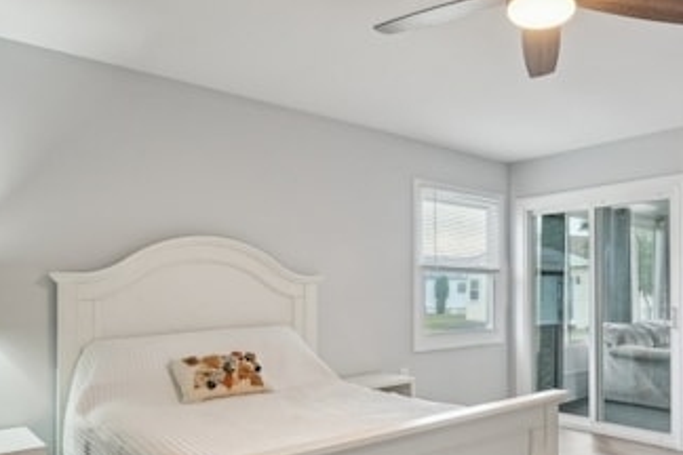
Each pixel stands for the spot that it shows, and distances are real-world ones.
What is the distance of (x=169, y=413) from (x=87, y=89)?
5.90ft

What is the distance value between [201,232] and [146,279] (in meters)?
0.43

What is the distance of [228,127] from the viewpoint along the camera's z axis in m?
3.82

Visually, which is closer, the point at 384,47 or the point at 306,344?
the point at 384,47

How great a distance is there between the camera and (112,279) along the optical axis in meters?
3.30

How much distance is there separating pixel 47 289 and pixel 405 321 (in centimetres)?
233

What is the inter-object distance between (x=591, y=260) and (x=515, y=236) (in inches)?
31.3

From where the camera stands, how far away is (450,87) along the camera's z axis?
3.46 meters

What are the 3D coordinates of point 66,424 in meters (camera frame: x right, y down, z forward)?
(-1.29, 0.97, 2.97)

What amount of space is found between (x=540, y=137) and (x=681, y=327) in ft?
5.86

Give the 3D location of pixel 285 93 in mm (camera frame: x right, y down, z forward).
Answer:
(-300, -797, 3775)

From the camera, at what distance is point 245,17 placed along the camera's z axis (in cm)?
283

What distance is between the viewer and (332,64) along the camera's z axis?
10.7 ft

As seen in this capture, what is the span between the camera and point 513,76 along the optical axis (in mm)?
3237

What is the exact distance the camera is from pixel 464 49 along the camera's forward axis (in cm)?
294

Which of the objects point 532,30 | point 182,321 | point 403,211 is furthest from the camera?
point 403,211

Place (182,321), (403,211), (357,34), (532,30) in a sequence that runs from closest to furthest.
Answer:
(532,30), (357,34), (182,321), (403,211)

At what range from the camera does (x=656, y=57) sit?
2.87 metres

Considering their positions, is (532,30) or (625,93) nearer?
(532,30)

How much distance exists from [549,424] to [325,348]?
80.5 inches

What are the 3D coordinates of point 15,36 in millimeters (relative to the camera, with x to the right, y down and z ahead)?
(-1493, -875, 3215)

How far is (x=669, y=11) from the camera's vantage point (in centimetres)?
193

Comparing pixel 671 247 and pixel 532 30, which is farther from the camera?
pixel 671 247
